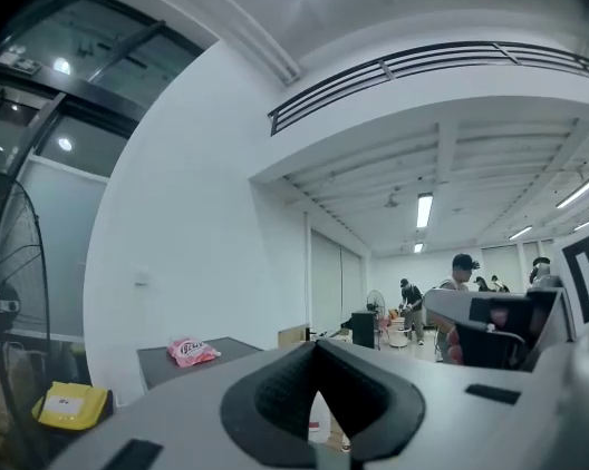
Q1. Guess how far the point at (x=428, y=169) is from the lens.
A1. 1.72 m

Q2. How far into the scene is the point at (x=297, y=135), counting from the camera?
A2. 1.52 m

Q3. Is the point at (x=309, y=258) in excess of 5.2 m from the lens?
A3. Nope

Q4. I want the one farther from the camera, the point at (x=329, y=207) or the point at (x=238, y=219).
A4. The point at (x=329, y=207)

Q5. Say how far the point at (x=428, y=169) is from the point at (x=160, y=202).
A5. 2.80 m

